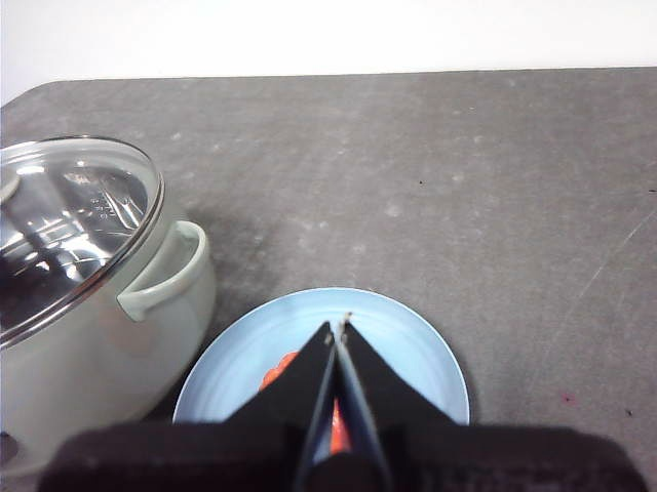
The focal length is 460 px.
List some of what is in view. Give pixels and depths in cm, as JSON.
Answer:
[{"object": "steamer", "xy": [102, 329], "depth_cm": 27.3}, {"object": "plate", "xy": [422, 347], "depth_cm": 34.8}]

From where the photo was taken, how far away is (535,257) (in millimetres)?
410

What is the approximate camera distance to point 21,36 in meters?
0.861

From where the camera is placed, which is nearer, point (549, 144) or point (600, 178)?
point (600, 178)

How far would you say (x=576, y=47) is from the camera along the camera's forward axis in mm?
642

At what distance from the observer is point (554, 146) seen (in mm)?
526

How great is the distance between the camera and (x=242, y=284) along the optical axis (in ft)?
1.432

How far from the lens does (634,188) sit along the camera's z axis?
0.457m

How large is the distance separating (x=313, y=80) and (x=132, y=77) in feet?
1.195

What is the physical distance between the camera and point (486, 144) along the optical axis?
54.9 cm

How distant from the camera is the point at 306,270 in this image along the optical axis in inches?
17.29

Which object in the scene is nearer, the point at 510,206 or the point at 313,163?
the point at 510,206

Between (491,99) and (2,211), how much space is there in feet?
1.853

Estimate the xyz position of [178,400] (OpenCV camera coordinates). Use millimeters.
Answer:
(-111, 109, 326)

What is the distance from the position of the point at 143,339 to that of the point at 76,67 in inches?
31.46

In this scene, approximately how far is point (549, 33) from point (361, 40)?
0.265 meters

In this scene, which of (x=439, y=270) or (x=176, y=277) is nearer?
(x=176, y=277)

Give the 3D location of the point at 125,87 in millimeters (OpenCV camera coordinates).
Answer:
(-379, -283, 837)
